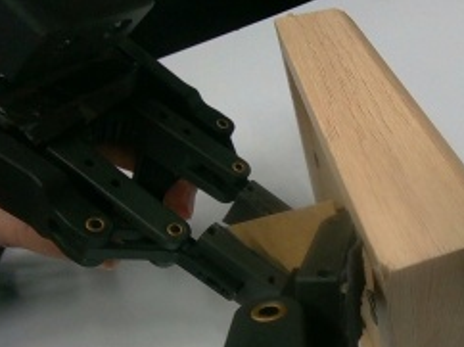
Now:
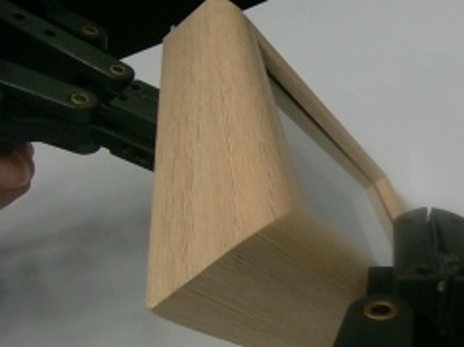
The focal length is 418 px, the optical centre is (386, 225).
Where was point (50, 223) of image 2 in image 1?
hidden
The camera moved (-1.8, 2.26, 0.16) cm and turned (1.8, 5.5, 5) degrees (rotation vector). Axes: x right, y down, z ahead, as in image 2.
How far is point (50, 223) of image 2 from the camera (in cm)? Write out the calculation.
Same point in image 1: hidden, so can't triangulate
Estimated depth ≈ 26.1 cm
